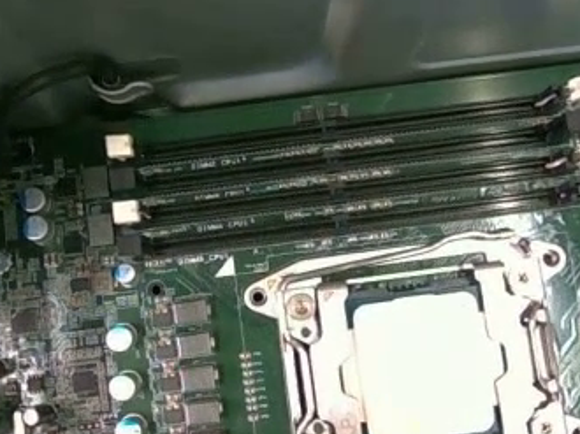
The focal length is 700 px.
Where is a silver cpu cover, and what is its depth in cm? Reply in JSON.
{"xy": [420, 348], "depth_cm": 21.1}
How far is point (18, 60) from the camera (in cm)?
18.0
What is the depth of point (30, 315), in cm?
22.3
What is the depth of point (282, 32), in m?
0.19
